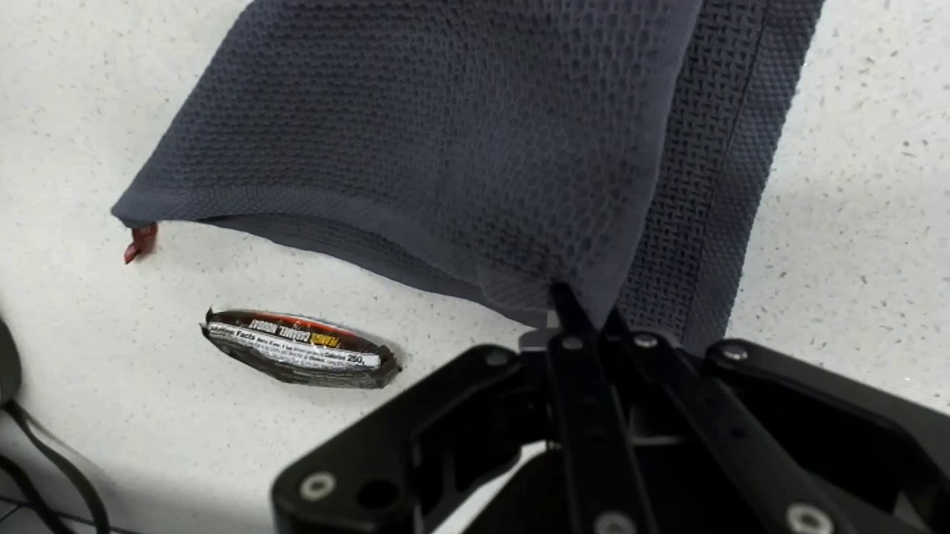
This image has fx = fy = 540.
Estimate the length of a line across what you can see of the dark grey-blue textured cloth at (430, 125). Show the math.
Real size ≈ 22.2 cm
Edge pixels: (193, 89), (766, 176)
Apparent size = √((766 - 193)² + (176 - 89)²) = 580 px
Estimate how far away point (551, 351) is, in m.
0.119
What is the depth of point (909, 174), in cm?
20.6
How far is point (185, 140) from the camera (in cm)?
20.7
